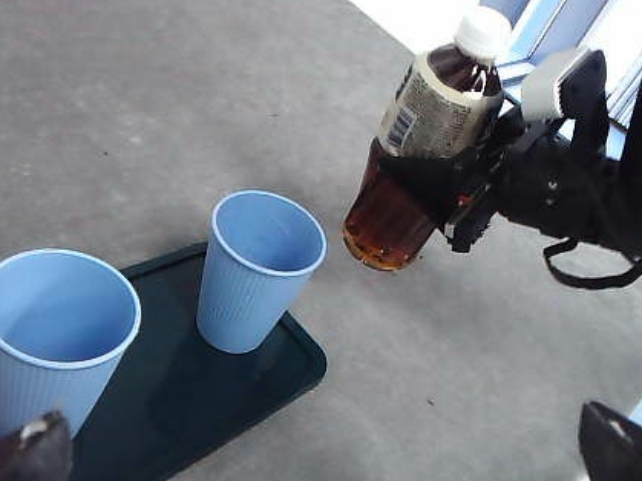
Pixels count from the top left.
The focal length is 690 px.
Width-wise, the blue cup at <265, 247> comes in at 7 centimetres.
